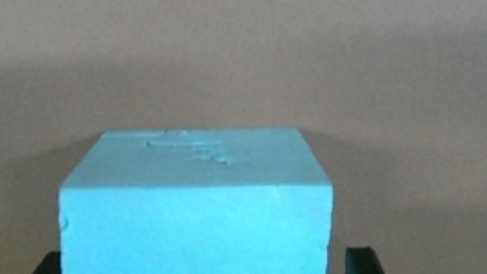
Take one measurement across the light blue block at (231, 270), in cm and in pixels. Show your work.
Actual size ≈ 5.9 cm
Edge pixels: (62, 270), (326, 270)
Size in the image = 326 - 62 = 264 px
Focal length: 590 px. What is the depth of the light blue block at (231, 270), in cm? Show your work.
Distance from the camera = focal length · actual size / size in the image = 590 · 5.9 / 264 = 13.2 cm
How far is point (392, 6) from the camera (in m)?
0.19
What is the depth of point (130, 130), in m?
0.19
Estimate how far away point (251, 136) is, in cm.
17.7
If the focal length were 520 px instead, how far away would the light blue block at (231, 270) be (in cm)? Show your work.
Distance from the camera = focal length · actual size / size in the image = 520 · 5.9 / 264 = 11.6 cm
